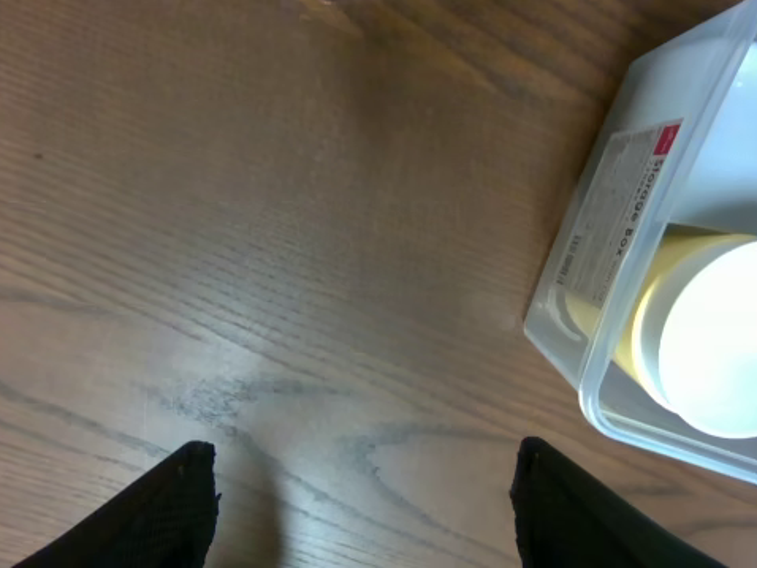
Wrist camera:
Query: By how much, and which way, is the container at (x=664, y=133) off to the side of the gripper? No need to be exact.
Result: Just about 13 cm to the right.
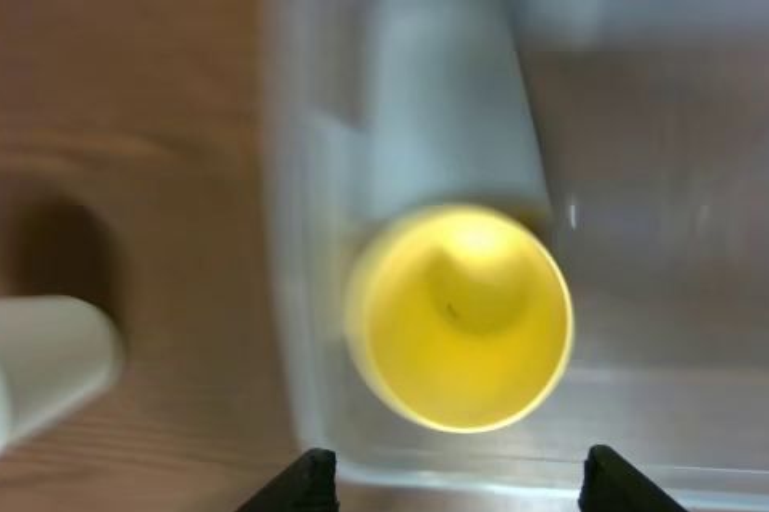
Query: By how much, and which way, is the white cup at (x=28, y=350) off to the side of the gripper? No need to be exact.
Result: Just about 19 cm to the left.
